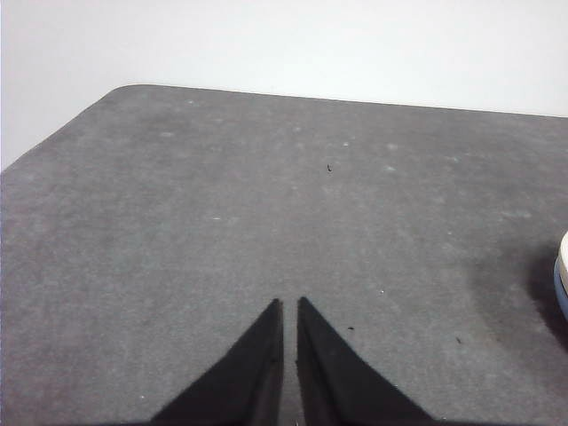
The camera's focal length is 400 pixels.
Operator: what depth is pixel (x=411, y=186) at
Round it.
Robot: Pixel (x=411, y=186) sits about 18 in away.
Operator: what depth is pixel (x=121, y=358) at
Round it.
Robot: Pixel (x=121, y=358) sits about 9 in away.
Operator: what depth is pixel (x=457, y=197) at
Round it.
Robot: Pixel (x=457, y=197) sits about 17 in away.
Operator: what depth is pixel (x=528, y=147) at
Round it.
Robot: Pixel (x=528, y=147) sits about 23 in away.
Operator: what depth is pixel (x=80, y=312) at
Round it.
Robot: Pixel (x=80, y=312) sits about 11 in away.
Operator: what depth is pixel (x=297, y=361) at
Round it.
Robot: Pixel (x=297, y=361) sits about 10 in away.
